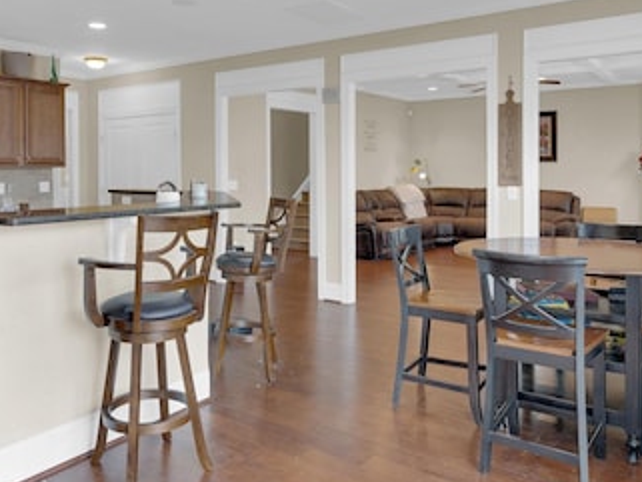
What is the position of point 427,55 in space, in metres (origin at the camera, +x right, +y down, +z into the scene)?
(0.91, -1.63, 5.39)

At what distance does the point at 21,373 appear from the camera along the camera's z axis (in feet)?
7.98

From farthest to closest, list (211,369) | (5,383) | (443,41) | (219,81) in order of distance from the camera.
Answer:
(219,81), (443,41), (211,369), (5,383)

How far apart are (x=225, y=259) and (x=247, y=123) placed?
4492 millimetres

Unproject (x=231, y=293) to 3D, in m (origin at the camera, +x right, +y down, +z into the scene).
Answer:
(-0.54, 0.30, 3.66)

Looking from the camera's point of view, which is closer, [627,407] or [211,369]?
[627,407]

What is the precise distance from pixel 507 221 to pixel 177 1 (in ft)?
10.4

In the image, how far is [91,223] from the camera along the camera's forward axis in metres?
2.67

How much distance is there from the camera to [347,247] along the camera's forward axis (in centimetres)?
596

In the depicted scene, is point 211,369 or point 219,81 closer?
point 211,369

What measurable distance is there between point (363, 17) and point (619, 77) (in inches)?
229

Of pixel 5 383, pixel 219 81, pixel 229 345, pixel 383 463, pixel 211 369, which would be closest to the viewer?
pixel 5 383

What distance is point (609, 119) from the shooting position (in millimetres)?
10140

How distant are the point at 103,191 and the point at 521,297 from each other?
6400mm

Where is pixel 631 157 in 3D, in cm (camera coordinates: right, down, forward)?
(471, -133, 1002)

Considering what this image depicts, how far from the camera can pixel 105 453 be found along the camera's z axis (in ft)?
9.19

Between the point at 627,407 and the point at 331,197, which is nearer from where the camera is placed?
the point at 627,407

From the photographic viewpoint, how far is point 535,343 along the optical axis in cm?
274

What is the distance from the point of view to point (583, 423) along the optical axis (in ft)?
8.42

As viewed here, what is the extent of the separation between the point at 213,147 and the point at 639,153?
6847mm

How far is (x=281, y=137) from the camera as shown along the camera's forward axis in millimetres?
10245

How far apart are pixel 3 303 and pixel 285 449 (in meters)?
1.40

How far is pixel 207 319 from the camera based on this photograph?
3.33 meters
